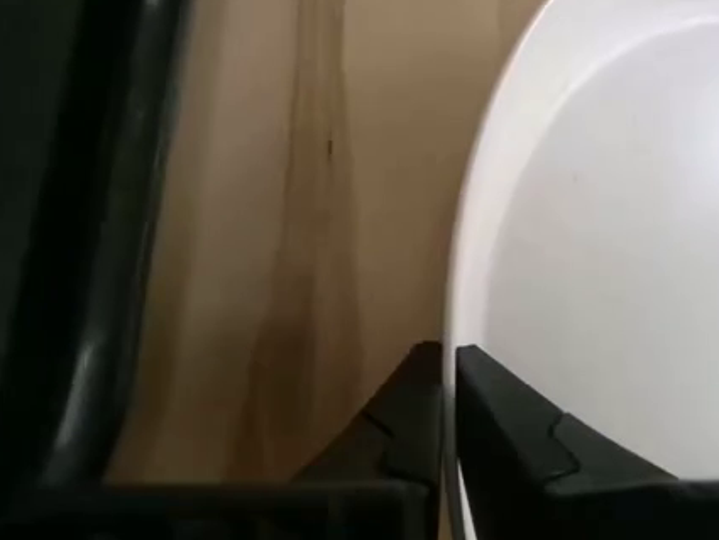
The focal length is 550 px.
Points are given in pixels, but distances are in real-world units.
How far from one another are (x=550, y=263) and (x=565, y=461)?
0.085 meters

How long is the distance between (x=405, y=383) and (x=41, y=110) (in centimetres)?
9.4

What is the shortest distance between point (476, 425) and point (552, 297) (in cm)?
6.6

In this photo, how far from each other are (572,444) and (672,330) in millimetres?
104

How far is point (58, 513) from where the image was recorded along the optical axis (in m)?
0.037

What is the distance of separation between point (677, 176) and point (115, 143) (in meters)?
0.148

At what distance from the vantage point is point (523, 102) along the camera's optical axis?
135 millimetres

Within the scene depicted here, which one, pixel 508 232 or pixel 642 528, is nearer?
pixel 642 528

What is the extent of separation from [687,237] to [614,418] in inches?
2.31

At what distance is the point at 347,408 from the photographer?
126 mm

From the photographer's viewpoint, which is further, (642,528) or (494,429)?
(494,429)

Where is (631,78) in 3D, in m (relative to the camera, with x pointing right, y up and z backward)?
(0.078, 0.055, -0.152)

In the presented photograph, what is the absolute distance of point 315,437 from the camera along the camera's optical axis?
0.465 ft

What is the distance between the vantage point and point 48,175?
117 mm

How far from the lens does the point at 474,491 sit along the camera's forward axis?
8.5 centimetres

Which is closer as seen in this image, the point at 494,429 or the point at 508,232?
the point at 494,429

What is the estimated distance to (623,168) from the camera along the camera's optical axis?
14.9 cm

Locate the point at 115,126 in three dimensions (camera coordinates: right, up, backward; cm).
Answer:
(-5.1, 3.0, -12.1)

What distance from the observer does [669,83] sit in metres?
0.156

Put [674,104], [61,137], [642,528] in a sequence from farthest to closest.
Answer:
[674,104] > [61,137] > [642,528]

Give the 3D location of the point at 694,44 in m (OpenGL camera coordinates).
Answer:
(0.102, 0.068, -0.160)

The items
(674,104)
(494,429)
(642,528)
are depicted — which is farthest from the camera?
(674,104)

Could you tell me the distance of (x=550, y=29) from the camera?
0.441ft
